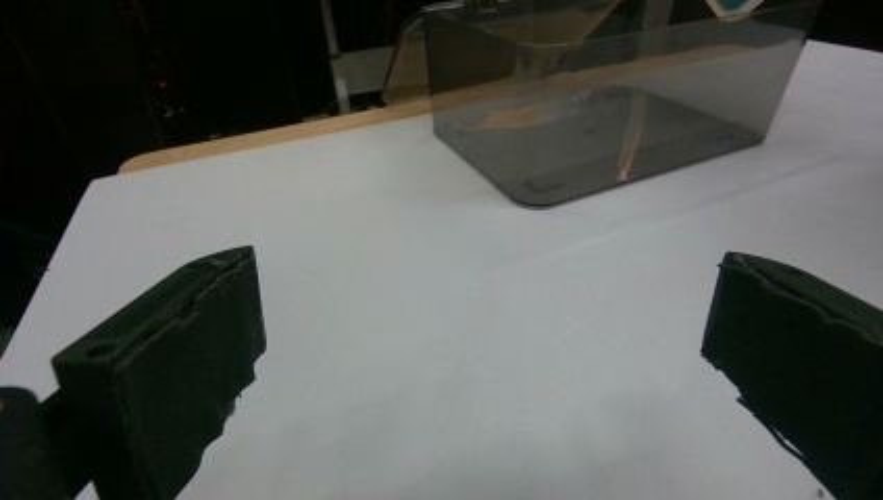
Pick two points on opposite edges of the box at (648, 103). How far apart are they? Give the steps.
Actual span ≈ 25.3 cm
Edge pixels: (432, 103), (777, 103)
Span in the image = 777 - 432 = 345 px
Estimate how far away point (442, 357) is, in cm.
19.9
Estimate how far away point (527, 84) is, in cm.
24.8
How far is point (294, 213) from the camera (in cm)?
30.4
